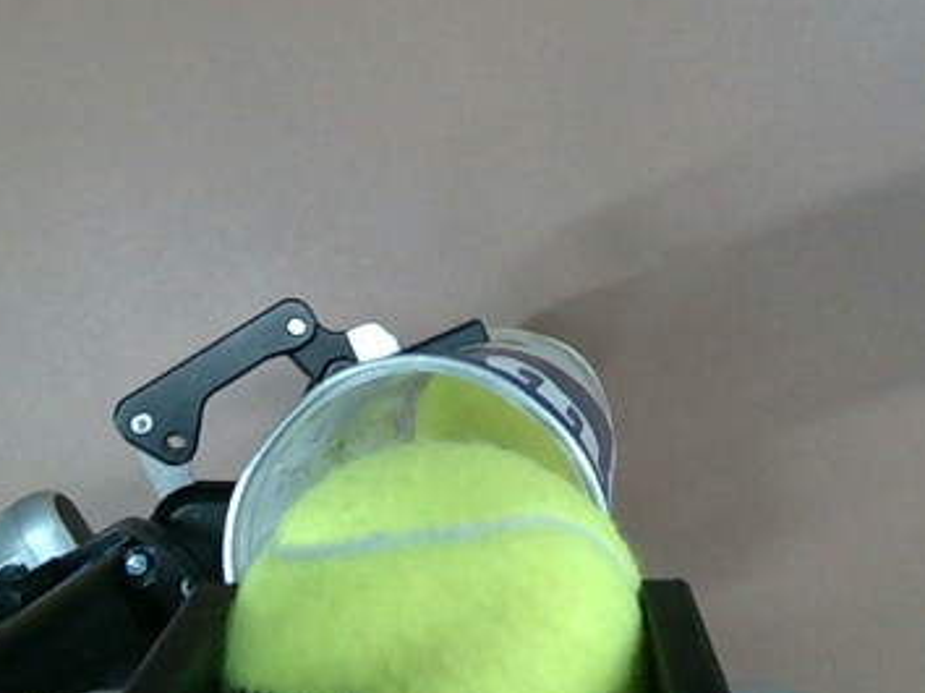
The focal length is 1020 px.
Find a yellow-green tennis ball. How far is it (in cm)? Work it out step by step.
Pixel: (435, 676)
Edge pixels: (226, 660), (641, 660)
Size in the image = 641 − 226 = 415 px
Real size ≈ 5.4 cm
Depth = focal length × real size / size in the image = 1020 × 5.4 / 415 = 13.3 cm
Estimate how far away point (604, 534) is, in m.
0.143
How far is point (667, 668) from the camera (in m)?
0.128
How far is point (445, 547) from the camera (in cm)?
13.2
